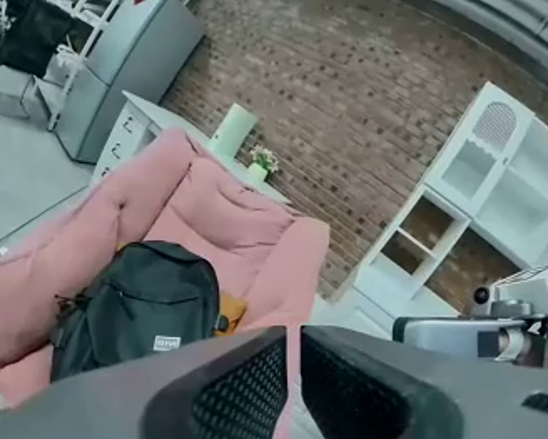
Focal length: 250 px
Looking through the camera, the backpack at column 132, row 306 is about 47.3 cm away.
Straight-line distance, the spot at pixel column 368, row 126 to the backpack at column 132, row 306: 148.9 cm.
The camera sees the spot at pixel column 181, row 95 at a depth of 198.7 cm.
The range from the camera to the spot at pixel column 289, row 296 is 66.6 cm.
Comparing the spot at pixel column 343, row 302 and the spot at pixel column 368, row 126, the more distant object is the spot at pixel column 368, row 126.
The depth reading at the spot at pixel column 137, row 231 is 65.1 cm.
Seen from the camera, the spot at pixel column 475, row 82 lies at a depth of 113.7 cm.
